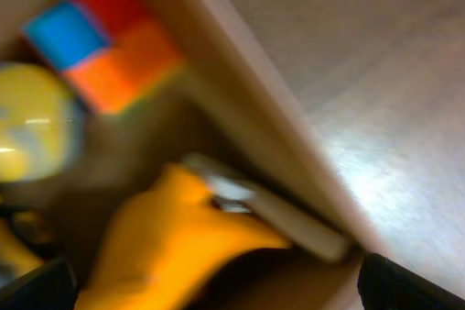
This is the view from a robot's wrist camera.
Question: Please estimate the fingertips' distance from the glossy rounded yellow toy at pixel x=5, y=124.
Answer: 0.105 m

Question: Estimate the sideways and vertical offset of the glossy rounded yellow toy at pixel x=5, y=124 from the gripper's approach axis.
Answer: left: 0.088 m, up: 0.034 m

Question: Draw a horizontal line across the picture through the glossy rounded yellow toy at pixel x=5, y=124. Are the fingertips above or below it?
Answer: below

